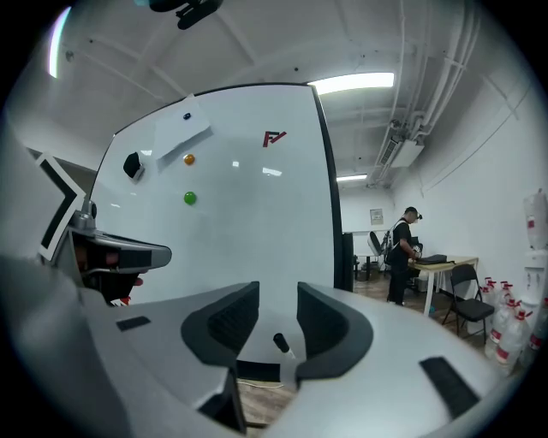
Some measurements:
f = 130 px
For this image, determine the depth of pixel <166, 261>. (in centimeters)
14.5
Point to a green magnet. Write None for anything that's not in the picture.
<188, 198>
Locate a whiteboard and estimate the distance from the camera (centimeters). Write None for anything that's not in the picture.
<249, 223>, 26.8 centimeters
